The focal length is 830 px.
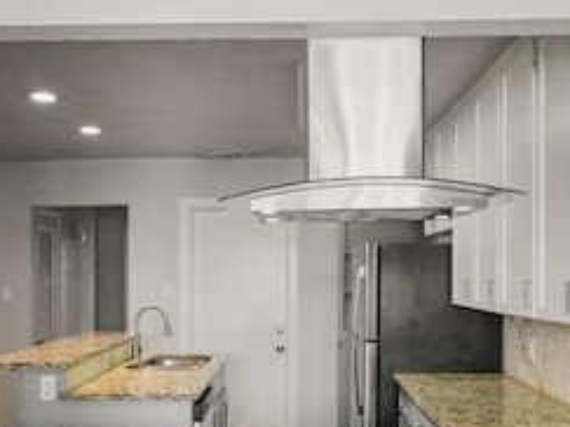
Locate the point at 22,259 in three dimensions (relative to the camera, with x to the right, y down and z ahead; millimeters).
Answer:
(-1989, 356, 6316)

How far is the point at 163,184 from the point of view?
246 inches

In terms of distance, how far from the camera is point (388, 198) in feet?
7.43

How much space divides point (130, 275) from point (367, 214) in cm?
392

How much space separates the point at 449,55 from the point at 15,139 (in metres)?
3.21

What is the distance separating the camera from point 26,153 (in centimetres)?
593

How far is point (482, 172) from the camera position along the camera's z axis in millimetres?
3430

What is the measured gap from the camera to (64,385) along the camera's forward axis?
3.64 metres

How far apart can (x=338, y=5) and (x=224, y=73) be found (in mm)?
1778

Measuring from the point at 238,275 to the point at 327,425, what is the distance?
1307mm

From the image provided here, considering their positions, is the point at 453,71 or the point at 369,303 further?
the point at 369,303

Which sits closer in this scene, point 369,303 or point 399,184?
point 399,184

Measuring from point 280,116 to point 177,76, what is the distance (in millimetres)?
986

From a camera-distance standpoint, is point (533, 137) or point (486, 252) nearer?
point (533, 137)

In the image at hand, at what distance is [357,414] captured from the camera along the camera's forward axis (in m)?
4.99

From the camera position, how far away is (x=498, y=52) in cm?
307

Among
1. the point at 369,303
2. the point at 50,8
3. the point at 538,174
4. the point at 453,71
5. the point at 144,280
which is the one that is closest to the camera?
the point at 50,8

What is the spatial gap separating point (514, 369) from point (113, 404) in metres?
2.02

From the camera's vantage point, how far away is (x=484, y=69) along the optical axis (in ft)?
10.9

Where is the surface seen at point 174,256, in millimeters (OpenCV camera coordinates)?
(-819, 332, 6203)

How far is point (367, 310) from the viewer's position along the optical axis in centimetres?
470

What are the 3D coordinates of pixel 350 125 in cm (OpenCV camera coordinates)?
(18, -24, 235)

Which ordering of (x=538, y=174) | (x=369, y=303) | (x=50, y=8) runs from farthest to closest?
(x=369, y=303)
(x=538, y=174)
(x=50, y=8)
